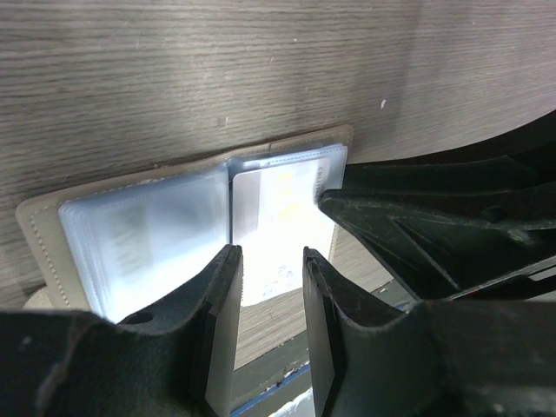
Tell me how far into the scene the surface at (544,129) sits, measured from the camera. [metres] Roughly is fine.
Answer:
About 0.15 m
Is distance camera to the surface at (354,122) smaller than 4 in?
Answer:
No
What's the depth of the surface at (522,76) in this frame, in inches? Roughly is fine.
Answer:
About 11 in
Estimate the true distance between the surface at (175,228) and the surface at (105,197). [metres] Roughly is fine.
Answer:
About 0.03 m
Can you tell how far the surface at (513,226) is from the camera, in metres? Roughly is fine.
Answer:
About 0.13 m
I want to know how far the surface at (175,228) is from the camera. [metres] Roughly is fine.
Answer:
About 0.15 m
